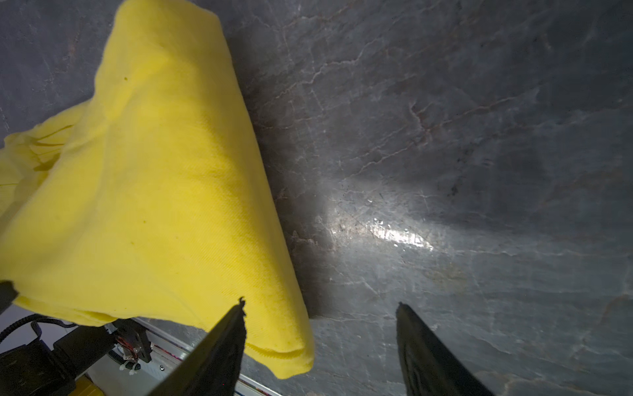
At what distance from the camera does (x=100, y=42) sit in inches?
7.45

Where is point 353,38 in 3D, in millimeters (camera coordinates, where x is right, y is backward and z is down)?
(19, -116, -76)

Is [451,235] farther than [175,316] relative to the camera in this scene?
No

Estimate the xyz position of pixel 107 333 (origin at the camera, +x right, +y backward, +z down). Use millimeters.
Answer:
(-351, -371, 218)

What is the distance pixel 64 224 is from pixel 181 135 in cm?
18.6

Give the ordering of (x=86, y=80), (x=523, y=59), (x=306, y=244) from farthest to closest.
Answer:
(x=86, y=80)
(x=306, y=244)
(x=523, y=59)

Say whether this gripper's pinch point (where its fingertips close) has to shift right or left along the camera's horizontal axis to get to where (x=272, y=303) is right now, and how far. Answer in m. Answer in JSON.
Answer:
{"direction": "left", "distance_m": 0.027}

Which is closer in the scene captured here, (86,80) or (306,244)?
(306,244)

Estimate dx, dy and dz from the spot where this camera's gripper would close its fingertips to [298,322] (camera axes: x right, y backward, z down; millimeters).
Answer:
(-12, -44, 24)

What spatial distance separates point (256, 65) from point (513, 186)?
6.15 inches

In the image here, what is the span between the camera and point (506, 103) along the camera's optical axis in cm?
10.0

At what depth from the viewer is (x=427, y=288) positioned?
0.141 metres

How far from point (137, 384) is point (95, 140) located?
0.506 metres

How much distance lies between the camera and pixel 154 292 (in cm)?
17.0

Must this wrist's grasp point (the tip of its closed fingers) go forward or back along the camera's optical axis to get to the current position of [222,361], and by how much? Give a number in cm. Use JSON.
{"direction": "back", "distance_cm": 2.1}

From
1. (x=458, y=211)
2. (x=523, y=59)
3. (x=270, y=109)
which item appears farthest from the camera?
(x=270, y=109)

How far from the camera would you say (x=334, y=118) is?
132 mm

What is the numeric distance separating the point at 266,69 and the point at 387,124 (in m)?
0.081

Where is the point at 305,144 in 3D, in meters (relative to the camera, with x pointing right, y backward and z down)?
(-0.007, -0.144, -0.030)

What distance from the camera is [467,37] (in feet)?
0.324

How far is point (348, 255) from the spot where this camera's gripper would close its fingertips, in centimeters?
6.6

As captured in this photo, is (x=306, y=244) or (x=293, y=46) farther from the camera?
(x=306, y=244)

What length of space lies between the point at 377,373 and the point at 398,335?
0.387ft

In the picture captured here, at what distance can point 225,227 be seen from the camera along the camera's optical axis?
0.117m

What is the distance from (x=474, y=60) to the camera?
10.0cm

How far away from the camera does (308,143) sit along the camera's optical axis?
0.143 meters

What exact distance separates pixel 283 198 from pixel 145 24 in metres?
0.113
